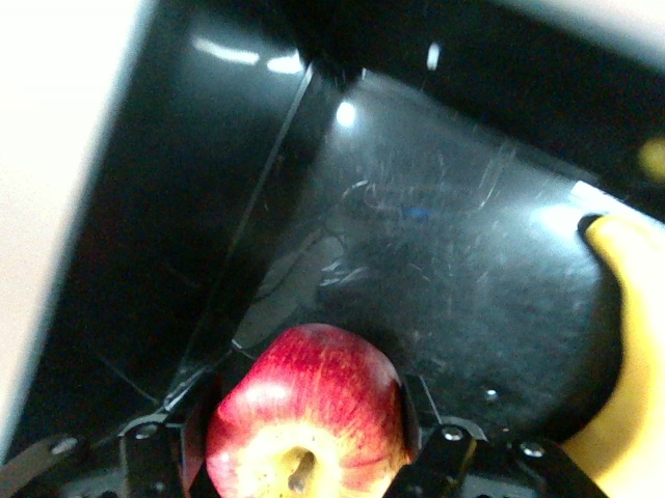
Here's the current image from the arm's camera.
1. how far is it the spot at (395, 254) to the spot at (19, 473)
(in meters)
0.153 meters
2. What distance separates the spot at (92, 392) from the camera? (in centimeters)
16.4 centimeters
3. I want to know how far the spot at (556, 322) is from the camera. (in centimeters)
18.2 centimeters
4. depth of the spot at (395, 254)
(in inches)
7.7 inches
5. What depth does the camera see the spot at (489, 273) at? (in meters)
0.186 meters
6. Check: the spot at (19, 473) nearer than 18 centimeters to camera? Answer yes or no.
yes
